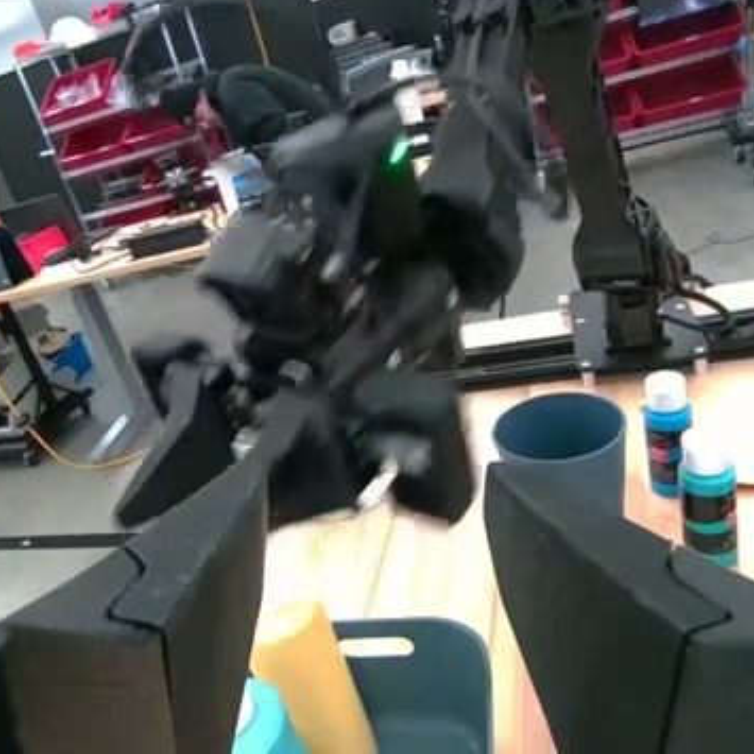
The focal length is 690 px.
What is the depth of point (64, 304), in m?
3.458
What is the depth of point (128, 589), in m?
0.066
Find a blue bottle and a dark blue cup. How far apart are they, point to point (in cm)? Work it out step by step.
Blue bottle: at (667, 421), depth ~ 50.8 cm
Dark blue cup: at (559, 432), depth ~ 48.4 cm
Difference across the image ~ 8.9 cm
Depth difference = 50.8 - 48.4 = 2.4 cm
Straight-line distance = sqrt(difference across the image**2 + depth difference**2) = sqrt(8.9**2 + 2.4**2) = 9.2 cm
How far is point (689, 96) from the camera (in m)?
3.886
